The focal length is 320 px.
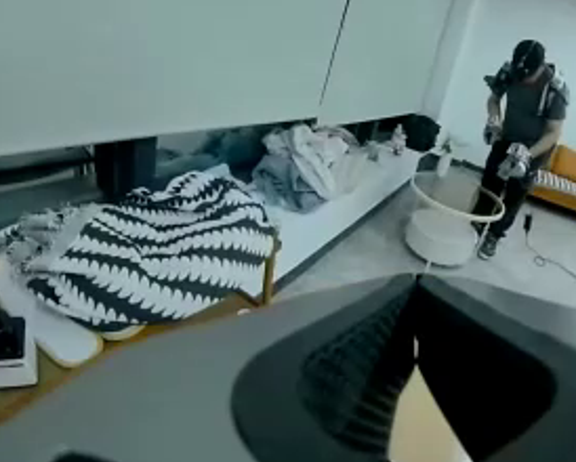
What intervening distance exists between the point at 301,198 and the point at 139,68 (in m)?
0.837

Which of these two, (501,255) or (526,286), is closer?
(526,286)

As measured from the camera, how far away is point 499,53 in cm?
270.5

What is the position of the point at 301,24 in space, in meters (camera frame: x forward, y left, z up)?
(1.101, -0.002, 0.794)

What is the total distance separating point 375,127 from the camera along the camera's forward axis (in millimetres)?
2217

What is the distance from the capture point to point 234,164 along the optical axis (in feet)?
5.285

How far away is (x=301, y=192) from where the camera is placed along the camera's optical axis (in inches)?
56.68

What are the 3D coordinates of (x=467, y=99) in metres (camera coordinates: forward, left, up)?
(3.149, -2.098, 1.520)

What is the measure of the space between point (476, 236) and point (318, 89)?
1364mm

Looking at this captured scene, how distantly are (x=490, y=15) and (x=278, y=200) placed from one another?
11.253ft

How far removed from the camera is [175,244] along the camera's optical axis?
0.633m

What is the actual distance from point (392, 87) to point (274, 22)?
130.5 cm

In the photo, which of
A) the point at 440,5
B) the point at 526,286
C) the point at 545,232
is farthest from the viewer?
the point at 545,232

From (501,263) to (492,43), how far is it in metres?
2.701

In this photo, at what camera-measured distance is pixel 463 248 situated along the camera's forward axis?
179.0 centimetres

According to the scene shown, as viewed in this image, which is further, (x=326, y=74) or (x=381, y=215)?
(x=381, y=215)

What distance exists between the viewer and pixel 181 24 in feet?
2.626

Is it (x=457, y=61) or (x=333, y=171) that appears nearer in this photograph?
(x=333, y=171)

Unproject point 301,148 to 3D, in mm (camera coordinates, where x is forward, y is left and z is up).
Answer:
(1436, -50, 366)

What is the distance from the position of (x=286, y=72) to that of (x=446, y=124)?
250.9 centimetres

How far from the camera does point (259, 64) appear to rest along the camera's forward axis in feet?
3.556

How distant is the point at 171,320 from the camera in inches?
21.43

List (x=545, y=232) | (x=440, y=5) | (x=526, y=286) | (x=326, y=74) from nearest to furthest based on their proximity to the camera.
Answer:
(x=326, y=74)
(x=526, y=286)
(x=440, y=5)
(x=545, y=232)
